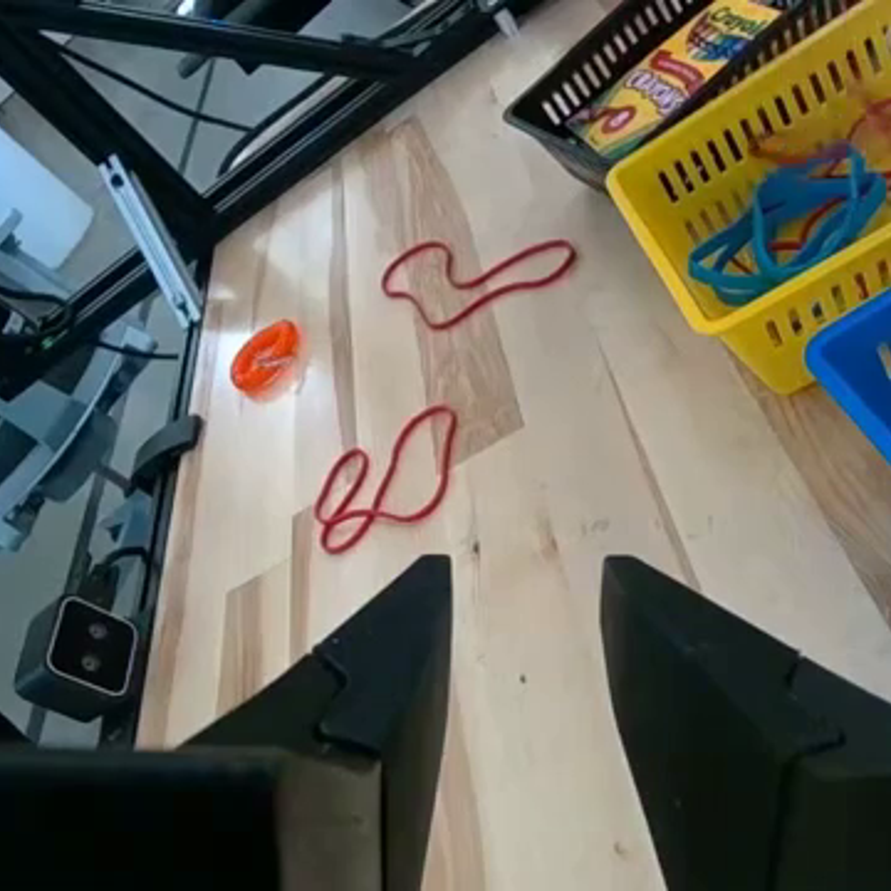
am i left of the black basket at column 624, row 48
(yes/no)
yes
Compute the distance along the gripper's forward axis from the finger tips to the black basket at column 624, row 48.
approximately 35.8 cm
